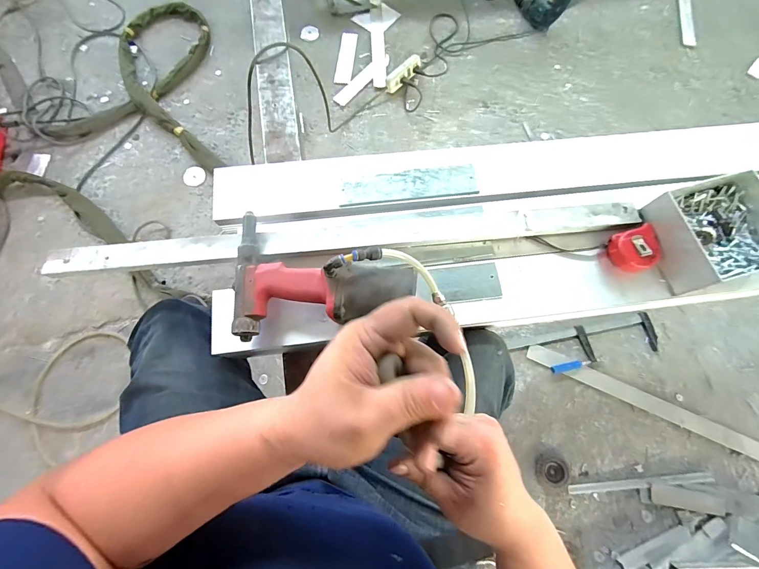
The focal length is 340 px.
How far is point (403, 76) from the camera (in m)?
1.268
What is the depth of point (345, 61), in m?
1.344
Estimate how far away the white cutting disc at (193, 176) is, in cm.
119.4
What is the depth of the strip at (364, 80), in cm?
131.0
